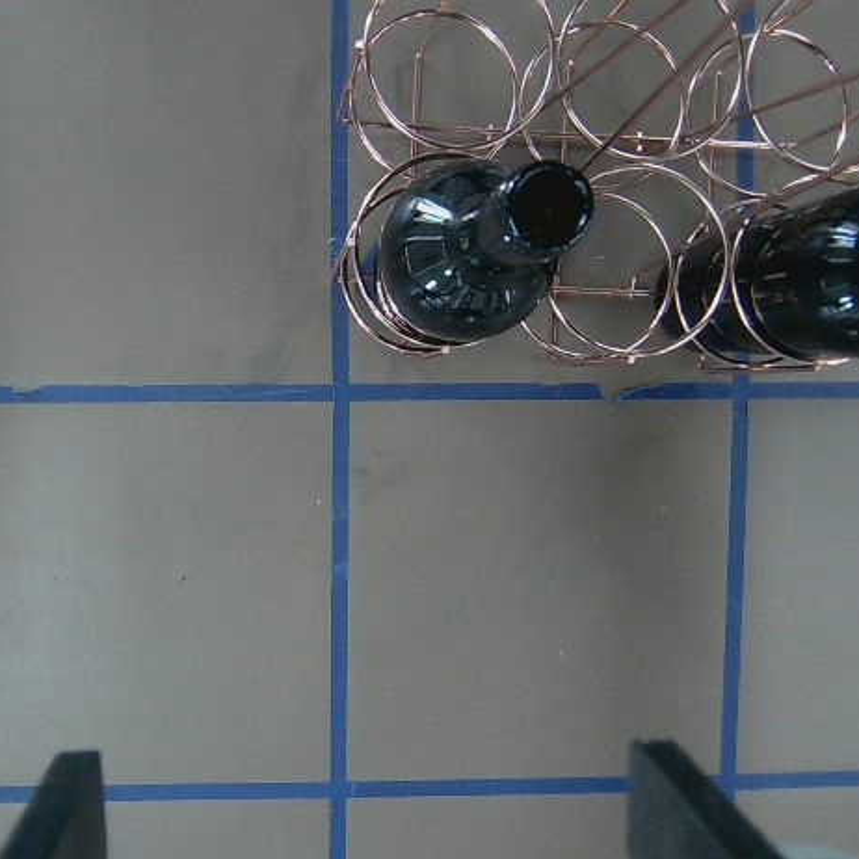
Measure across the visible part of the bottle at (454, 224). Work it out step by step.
Real size ≈ 6.8 cm
Edges: (402, 193), (550, 282)
Size in the image = √((550 − 402)² + (282 − 193)²) = 173 px
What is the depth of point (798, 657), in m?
0.522
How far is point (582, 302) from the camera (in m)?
0.506
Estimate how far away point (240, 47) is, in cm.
49.0
